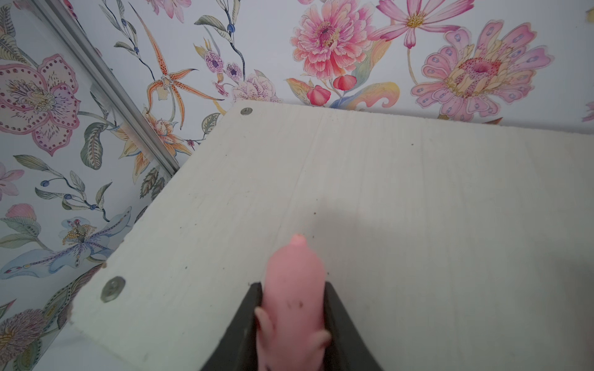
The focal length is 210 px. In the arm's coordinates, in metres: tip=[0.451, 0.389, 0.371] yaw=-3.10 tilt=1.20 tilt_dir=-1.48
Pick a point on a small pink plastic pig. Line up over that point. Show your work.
Small pink plastic pig: at (291, 338)
Where the gripper would land: (287, 293)
Gap right in the picture ≈ 0.004 m
Gap up in the picture ≈ -0.017 m
Picture right, in the arm's axes = (cos(yaw), sin(yaw)) = (cos(-3.10), sin(-3.10)) = (-0.999, -0.042)
Picture up, in the arm's axes = (-sin(yaw), cos(yaw)) = (0.042, -0.999)
Move = gap right * picture right + gap up * picture up = 0.004 * (-0.999, -0.042) + (-0.017) * (0.042, -0.999) = (-0.005, 0.017) m
Target = tip + move = (0.451, 0.389) + (-0.005, 0.017) = (0.446, 0.406) m
Distance to move = sqrt((-0.005)^2 + 0.017^2) = 0.018 m
Lined up already (within 0.02 m)? 0.018 < 0.02, so yes
